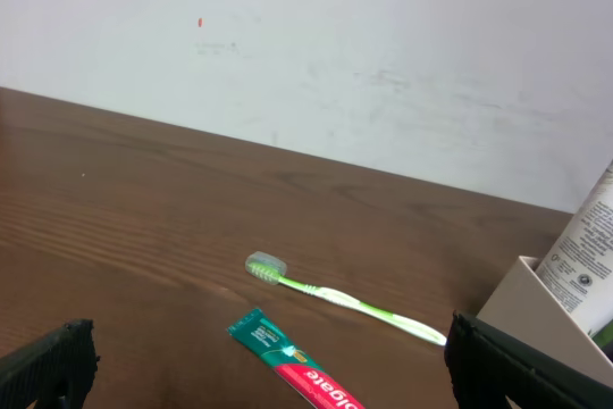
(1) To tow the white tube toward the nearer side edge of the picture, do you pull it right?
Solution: yes
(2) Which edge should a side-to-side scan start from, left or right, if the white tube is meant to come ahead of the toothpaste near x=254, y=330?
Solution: right
